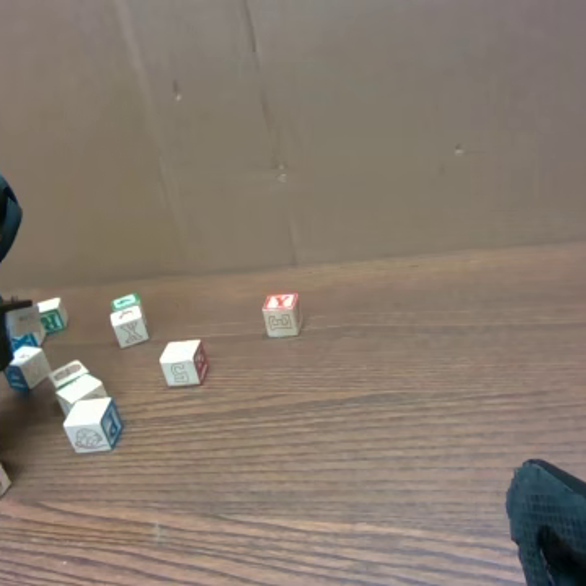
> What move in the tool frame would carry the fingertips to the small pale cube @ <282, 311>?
Go 0.8 inches to the right, 6.0 inches down and 14.5 inches forward.
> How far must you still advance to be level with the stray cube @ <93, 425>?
9.6 inches ahead.
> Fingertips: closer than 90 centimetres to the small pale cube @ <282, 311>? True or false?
True
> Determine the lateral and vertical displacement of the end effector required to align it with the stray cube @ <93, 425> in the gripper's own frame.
In the gripper's own frame, pointing the fingers straight at the stray cube @ <93, 425> calls for a shift of 4.9 inches to the left and 7.3 inches down.
